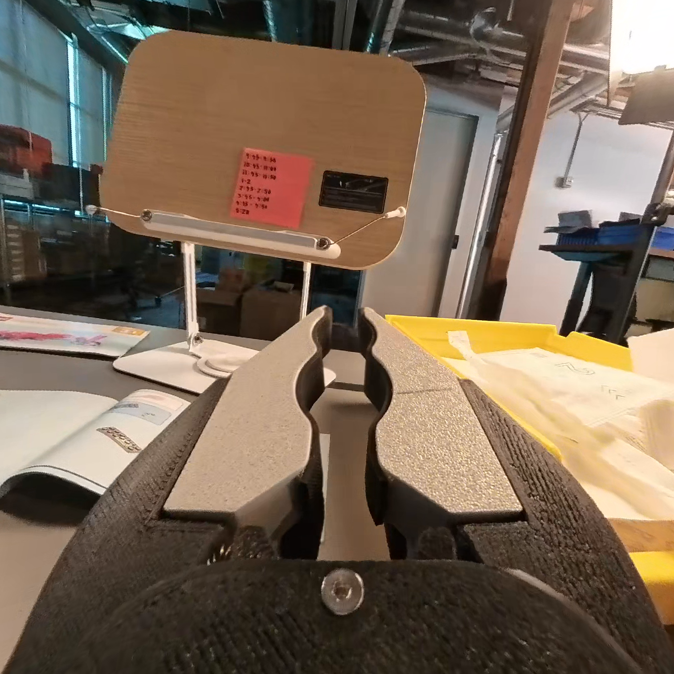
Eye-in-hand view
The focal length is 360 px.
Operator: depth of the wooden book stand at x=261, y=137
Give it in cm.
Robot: About 40.0 cm.
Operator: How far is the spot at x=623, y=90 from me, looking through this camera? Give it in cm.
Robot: Its depth is about 346.6 cm.
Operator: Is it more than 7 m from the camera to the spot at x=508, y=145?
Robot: No.
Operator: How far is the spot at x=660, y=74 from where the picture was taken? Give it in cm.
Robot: I'd estimate 57.8 cm.
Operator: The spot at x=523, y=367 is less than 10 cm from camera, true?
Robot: No.
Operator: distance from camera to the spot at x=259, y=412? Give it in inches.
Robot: Close to 3.4 in.
